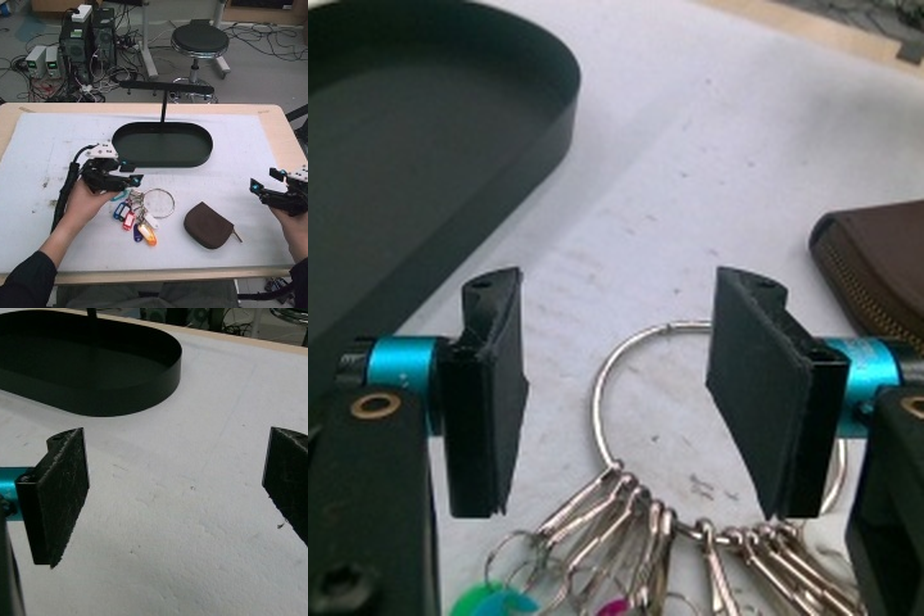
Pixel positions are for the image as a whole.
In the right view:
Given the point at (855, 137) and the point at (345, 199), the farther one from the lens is the point at (855, 137).
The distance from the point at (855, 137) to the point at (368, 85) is twenty-eight centimetres.
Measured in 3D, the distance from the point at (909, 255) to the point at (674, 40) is twenty-four centimetres.
